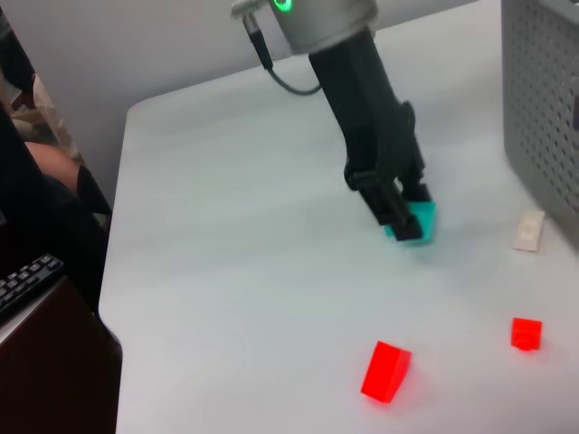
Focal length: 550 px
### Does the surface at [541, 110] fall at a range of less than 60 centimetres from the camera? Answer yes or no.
yes

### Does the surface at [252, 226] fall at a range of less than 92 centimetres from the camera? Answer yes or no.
yes

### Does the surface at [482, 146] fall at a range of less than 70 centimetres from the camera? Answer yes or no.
yes

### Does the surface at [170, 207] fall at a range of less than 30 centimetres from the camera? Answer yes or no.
no

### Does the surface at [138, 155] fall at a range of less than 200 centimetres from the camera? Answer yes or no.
yes

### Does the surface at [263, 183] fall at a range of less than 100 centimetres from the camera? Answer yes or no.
yes

